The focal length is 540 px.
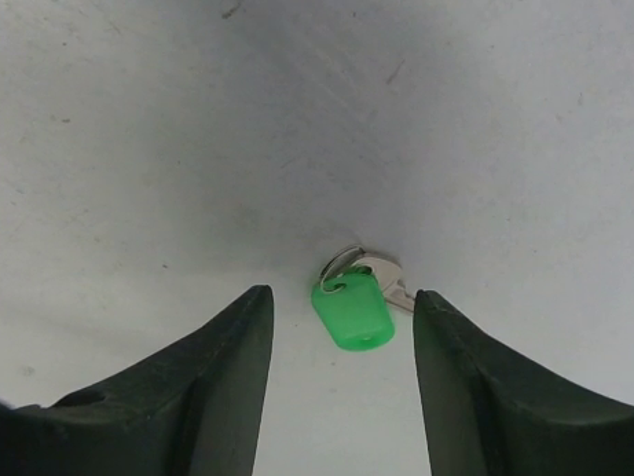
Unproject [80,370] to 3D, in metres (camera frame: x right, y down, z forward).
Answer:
(-0.076, 0.043, 0.179)

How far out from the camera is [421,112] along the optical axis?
13.1 centimetres

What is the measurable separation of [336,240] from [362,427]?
0.445 ft

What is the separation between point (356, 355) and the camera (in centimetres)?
20.9

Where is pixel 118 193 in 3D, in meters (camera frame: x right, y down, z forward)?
(-0.047, -0.011, 0.131)

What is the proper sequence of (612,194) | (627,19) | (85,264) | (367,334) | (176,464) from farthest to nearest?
(367,334)
(612,194)
(85,264)
(627,19)
(176,464)

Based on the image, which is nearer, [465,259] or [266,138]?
[266,138]

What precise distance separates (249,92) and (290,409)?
0.500 feet

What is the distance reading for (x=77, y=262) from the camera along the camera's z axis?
0.145 metres

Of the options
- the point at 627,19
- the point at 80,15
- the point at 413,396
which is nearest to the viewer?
the point at 80,15

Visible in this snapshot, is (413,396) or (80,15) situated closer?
(80,15)

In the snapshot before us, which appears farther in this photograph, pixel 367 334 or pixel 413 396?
pixel 413 396

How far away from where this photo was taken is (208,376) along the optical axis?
8.4 centimetres

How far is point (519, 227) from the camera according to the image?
0.171 m

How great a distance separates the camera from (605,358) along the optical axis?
0.263 m

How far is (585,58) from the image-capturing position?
0.128m

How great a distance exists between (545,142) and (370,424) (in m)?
0.165

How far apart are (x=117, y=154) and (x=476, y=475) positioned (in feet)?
0.319

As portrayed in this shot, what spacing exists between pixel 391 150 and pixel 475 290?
79 mm

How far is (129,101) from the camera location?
114 millimetres

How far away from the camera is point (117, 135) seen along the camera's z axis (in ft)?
0.392

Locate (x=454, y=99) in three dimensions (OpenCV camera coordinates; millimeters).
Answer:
(34, -34, 130)

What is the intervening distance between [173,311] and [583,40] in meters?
0.135
